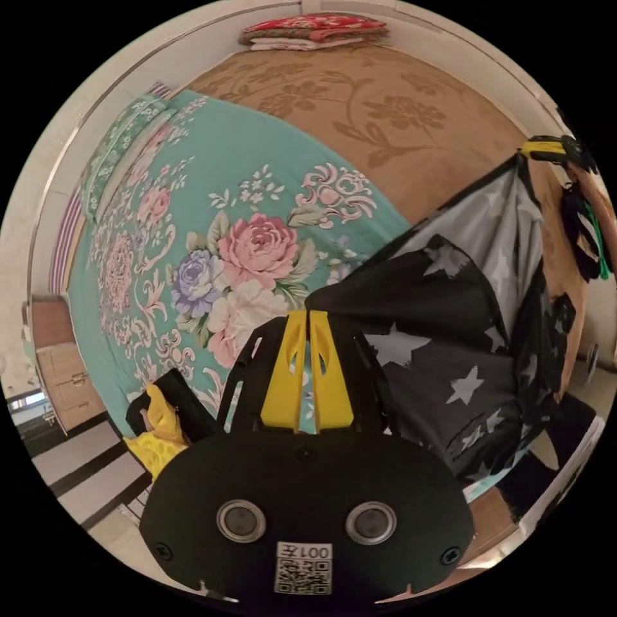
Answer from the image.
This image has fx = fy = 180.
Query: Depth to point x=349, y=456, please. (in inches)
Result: 1.8 in
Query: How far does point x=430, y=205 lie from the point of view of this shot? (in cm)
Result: 24.8 cm
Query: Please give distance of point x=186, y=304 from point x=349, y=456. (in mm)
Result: 361 mm
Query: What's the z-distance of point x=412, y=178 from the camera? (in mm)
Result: 247 mm
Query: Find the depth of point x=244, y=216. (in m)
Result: 0.273 m
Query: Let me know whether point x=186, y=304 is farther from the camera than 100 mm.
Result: Yes
